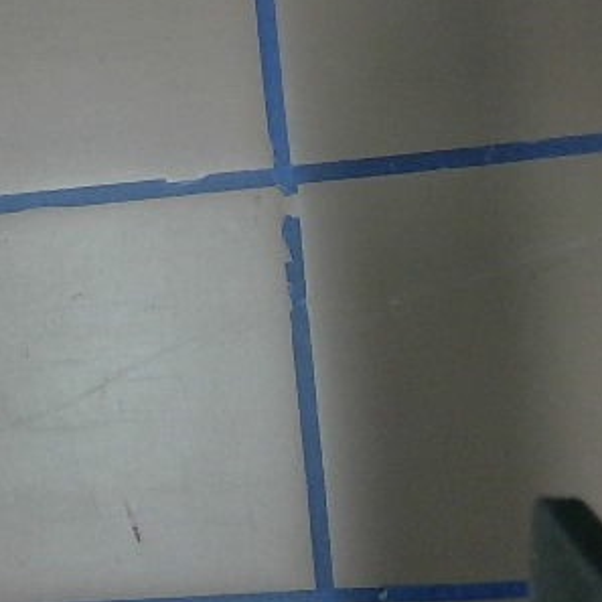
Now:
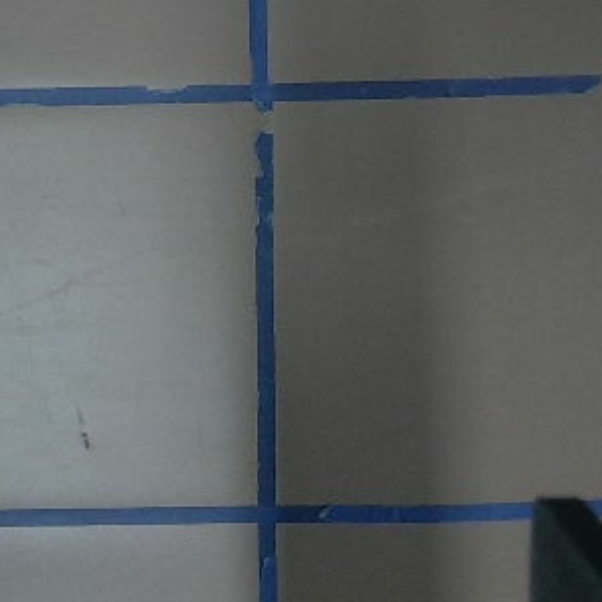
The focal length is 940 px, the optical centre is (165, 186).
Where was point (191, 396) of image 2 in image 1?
[239, 485]
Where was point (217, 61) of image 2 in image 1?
[236, 149]
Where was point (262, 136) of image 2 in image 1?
[288, 220]
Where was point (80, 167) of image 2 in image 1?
[105, 265]
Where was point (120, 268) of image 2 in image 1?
[155, 363]
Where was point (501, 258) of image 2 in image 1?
[553, 328]
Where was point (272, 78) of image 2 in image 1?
[294, 160]
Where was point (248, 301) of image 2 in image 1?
[288, 387]
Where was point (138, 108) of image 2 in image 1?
[159, 202]
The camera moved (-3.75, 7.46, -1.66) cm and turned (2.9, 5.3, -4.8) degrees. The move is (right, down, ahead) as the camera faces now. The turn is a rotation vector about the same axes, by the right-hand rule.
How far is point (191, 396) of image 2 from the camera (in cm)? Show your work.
In image 1: (239, 485)
Lens distortion: small
With the camera's turn undone = (239, 485) rotated by (-2.9, -5.3, 4.8) degrees = (125, 539)
Shift in y = 539 - 396 = 143 px
Pixels from centre = 539 - 186 = 353 px
Depth = (focal length · move down - pixels from centre · move ahead) / shift = (940 · 7.46 - 353 · (-1.66)) / 143 = (7012.4 - (-585.98)) / 143 = 7598.38 / 143 = 53.1 cm
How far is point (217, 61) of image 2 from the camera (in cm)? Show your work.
In image 1: (236, 149)
Lens distortion: small
With the camera's turn undone = (236, 149) rotated by (-2.9, -5.3, 4.8) degrees = (150, 199)
Shift in y = 199 - 61 = 138 px
Pixels from centre = 199 - 186 = 13 px
Depth = (focal length · move down - pixels from centre · move ahead) / shift = (940 · 7.46 - 13 · (-1.66)) / 138 = (7012.4 - (-21.58)) / 138 = 7033.98 / 138 = 51.0 cm
